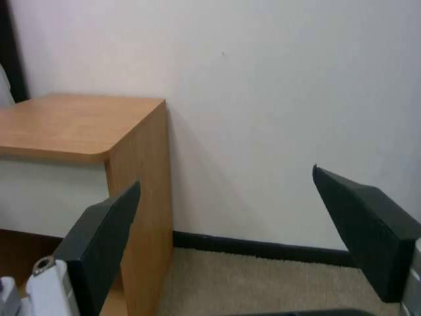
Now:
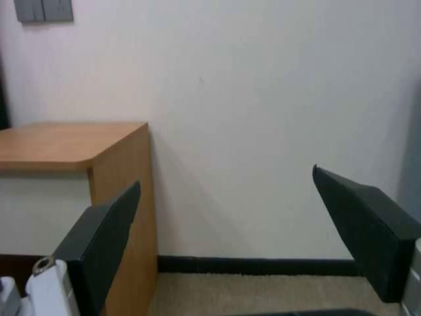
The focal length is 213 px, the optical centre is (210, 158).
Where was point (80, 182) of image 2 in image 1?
[97, 172]
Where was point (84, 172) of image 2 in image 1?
[101, 164]
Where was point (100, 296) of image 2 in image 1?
on the gripper
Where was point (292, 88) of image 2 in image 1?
[325, 69]
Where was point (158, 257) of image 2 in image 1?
[173, 233]
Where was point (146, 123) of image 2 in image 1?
[163, 101]
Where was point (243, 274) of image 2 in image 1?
[257, 257]
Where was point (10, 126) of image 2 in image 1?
[28, 95]
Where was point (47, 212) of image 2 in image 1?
[65, 197]
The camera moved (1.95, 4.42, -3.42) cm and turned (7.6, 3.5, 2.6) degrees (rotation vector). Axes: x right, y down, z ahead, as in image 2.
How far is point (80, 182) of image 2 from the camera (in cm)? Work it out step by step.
In image 1: (97, 172)
Lens distortion: small, but non-square pixels can throw off triangulation
Depth by eye ≈ 39.7 cm
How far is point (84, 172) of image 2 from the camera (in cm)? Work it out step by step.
In image 1: (101, 164)
Lens distortion: small
With the camera's turn undone = (101, 164) rotated by (-7.6, -3.5, -2.6) degrees = (83, 199)
Shift in y = 199 - 172 = 27 px
Pixels from centre = 199 - 158 = 41 px
Depth = (focal length × move down - pixels from centre × move ahead) / shift = (213 × 4.42 - 41 × (-3.42)) / 27 = (941.46 - (-140.22)) / 27 = 1081.68 / 27 = 40.1 cm
